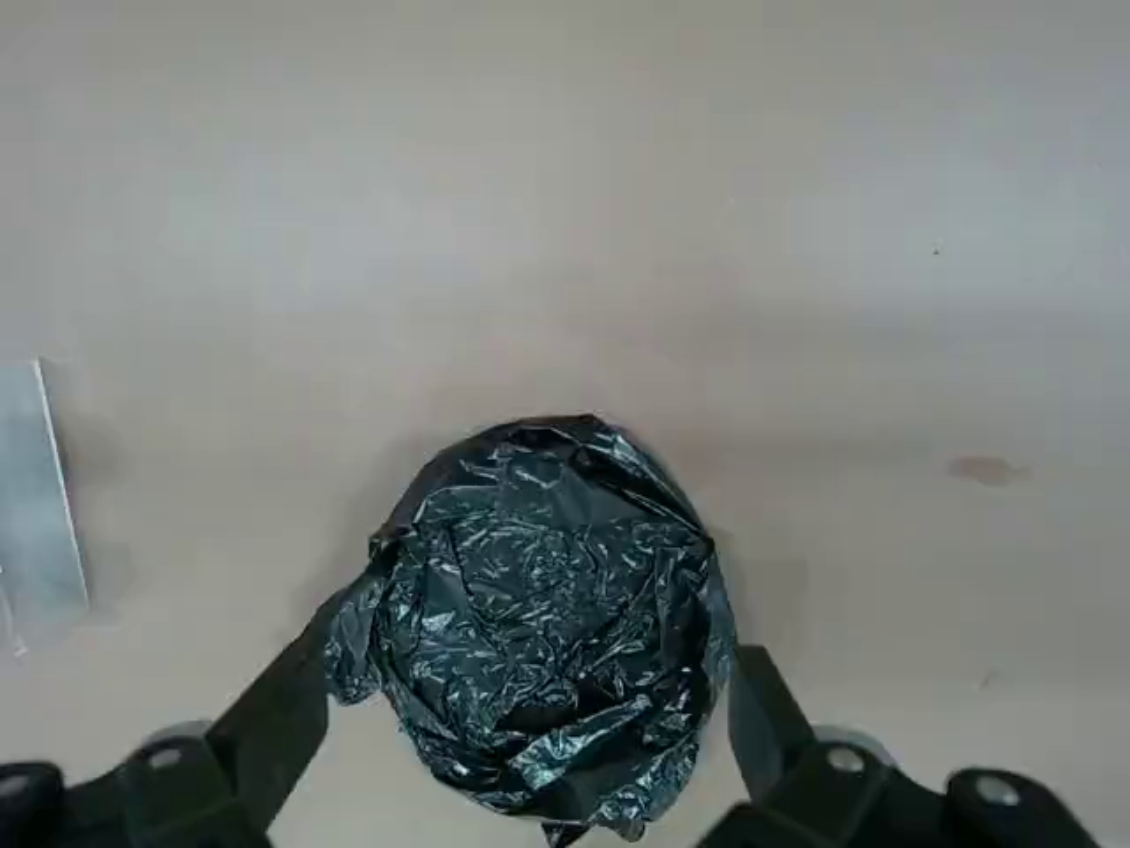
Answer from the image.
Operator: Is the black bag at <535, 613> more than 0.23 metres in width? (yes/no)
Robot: Yes.
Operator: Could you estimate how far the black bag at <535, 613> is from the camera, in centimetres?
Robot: Roughly 61.3 centimetres.
